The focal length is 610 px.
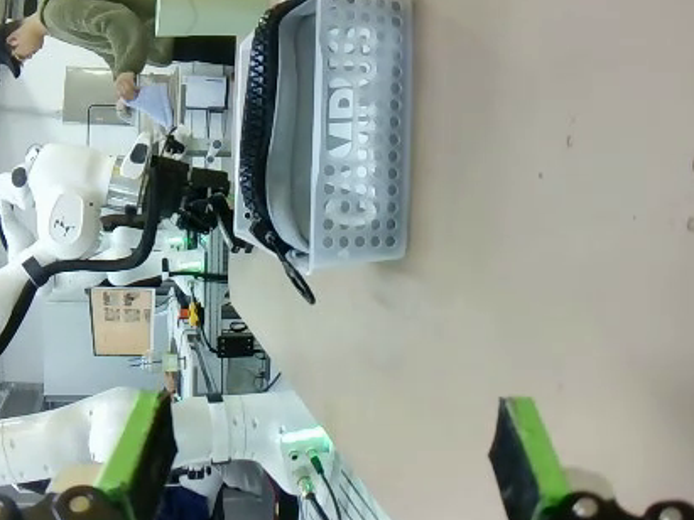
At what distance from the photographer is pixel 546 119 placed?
0.289m

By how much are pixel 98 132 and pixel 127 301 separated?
199.4 centimetres

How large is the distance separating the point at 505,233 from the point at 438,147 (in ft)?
0.311

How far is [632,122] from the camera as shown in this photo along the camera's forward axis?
23.4 cm

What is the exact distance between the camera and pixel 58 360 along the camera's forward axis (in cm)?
429.5

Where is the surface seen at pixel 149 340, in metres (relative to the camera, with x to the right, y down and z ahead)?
(-1.134, 0.475, 3.383)

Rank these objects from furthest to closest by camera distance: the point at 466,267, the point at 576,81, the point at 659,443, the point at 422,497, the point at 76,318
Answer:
the point at 76,318 → the point at 422,497 → the point at 466,267 → the point at 576,81 → the point at 659,443

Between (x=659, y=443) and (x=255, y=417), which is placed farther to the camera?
(x=255, y=417)

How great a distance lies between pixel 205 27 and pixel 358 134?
516mm

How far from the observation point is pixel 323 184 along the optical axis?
41.0cm

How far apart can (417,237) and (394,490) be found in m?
0.200

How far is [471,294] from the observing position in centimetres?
35.9

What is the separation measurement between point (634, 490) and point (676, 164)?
0.136m

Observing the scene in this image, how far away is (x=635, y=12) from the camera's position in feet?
0.736

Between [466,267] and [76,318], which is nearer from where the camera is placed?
[466,267]

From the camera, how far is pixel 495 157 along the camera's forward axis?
13.10 inches

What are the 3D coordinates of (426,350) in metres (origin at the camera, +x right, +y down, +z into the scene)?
(0.054, 0.062, 0.412)

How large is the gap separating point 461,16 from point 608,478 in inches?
10.93

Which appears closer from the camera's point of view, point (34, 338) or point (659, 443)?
point (659, 443)

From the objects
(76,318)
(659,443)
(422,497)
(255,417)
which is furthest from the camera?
(76,318)

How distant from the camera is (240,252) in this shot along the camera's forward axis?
3.360 feet

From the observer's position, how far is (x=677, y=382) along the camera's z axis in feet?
0.696

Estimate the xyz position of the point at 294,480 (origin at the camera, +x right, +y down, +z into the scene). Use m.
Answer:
(-0.083, 0.373, 0.983)
